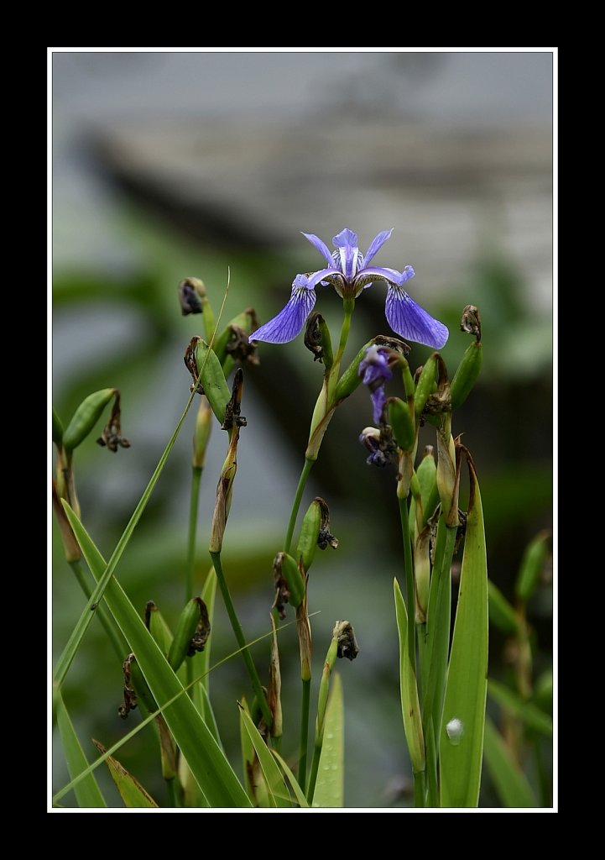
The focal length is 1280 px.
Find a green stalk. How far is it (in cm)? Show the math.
Location: (114, 561)
Edges: (55, 684), (194, 388)
Size in the image = sqrt((194 - 55)**2 + (684 - 388)**2) = 327 px
Real size ~ 13.6 cm
Distance from the camera = focal length * real size / size in the image = 1280 * 13.6 / 327 = 53.2 cm
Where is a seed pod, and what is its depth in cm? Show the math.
Location: (210, 376)
Edges: (195, 337), (224, 419)
Size in the image = sqrt((224 - 195)**2 + (419 - 337)**2) = 87 px
Real size ~ 3.6 cm
Distance from the camera = focal length * real size / size in the image = 1280 * 3.6 / 87 = 53.0 cm
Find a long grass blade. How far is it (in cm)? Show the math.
Location: (467, 669)
Edges: (457, 806), (470, 460)
Size in the image = sqrt((470 - 457)**2 + (806 - 460)**2) = 346 px
Real size ~ 15.1 cm
Distance from the camera = focal length * real size / size in the image = 1280 * 15.1 / 346 = 55.9 cm
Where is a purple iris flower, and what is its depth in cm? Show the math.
Location: (352, 286)
Edges: (293, 288), (446, 327)
Size in the image = sqrt((446 - 293)**2 + (327 - 288)**2) = 158 px
Real size ~ 6.8 cm
Distance from the camera = focal length * real size / size in the image = 1280 * 6.8 / 158 = 55.1 cm
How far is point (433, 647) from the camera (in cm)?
54.1
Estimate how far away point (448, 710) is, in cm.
55.8
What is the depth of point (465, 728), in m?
0.558
